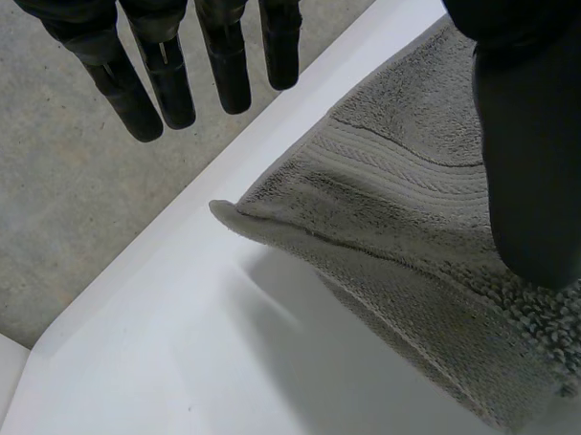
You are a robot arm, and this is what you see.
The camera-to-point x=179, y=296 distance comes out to 31.7 centimeters.
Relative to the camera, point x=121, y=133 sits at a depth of 56.5 centimeters.
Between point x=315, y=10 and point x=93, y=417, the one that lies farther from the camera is point x=315, y=10.
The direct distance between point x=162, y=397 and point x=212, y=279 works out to 9.5 centimeters.
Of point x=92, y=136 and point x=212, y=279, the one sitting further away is point x=92, y=136.
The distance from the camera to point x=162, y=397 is 22.7 centimeters.
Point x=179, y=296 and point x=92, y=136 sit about 35.9 centimeters from each other.
